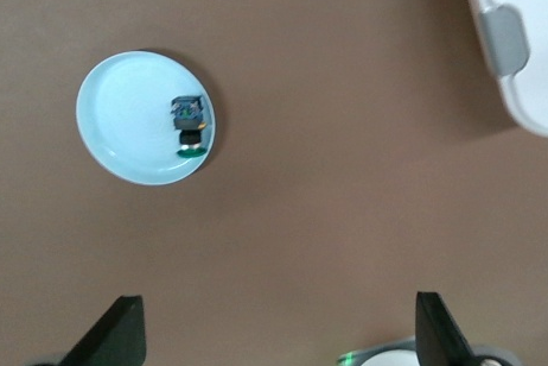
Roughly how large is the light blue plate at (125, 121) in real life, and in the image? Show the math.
Actual span ~ 18.7 cm
Edges: (94, 67), (196, 169)
Apparent span = sqrt((196 - 94)**2 + (169 - 67)**2) = 144 px
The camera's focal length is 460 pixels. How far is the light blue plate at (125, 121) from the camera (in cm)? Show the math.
Distance from the camera = focal length * actual span / apparent span = 460 * 18.7 / 144 = 59.7 cm
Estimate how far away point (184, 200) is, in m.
0.66
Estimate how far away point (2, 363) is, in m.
0.77
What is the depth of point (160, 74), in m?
0.60
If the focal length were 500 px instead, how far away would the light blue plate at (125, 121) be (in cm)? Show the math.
Distance from the camera = focal length * actual span / apparent span = 500 * 18.7 / 144 = 64.9 cm
